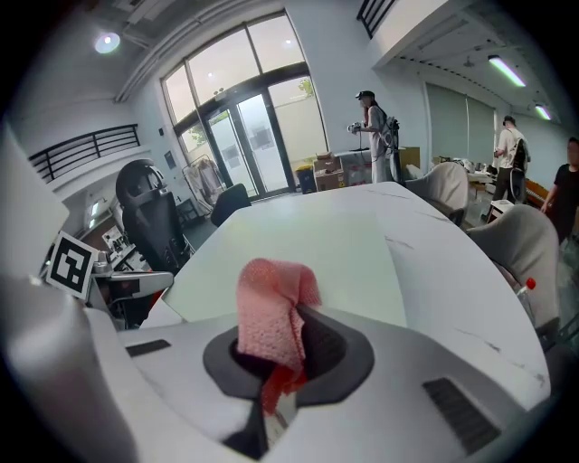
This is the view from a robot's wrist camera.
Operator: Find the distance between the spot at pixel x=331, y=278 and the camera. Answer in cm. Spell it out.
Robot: Nineteen centimetres
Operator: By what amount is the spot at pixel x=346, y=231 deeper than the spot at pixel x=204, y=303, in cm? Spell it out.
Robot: Seven centimetres
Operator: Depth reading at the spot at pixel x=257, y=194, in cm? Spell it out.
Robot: Three hundred forty centimetres
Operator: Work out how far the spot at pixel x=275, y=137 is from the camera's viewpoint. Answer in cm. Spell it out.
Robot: Two hundred sixty centimetres
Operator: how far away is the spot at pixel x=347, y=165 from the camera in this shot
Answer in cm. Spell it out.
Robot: Two hundred thirteen centimetres
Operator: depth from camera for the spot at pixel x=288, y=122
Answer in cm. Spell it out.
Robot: Two hundred forty-three centimetres
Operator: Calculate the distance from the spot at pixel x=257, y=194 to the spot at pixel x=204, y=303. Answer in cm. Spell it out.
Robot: Three hundred forty-nine centimetres
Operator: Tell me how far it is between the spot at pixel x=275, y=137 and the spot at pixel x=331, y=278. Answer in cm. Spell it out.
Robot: Three hundred thirty-one centimetres
